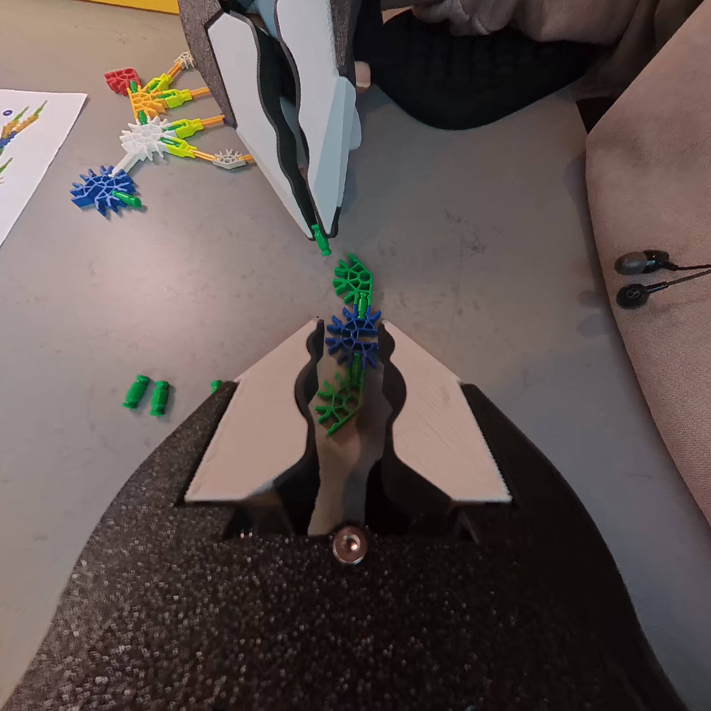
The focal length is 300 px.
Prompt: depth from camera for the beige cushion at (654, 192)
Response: 16.3 centimeters from the camera.

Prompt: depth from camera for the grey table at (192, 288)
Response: 18.0 centimeters from the camera.

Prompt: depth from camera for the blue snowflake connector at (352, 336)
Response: 16.4 centimeters from the camera.

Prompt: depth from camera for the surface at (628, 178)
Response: 17.5 centimeters from the camera.

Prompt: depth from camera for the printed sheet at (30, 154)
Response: 21.4 centimeters from the camera.

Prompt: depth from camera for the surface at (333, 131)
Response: 14.0 centimeters from the camera.

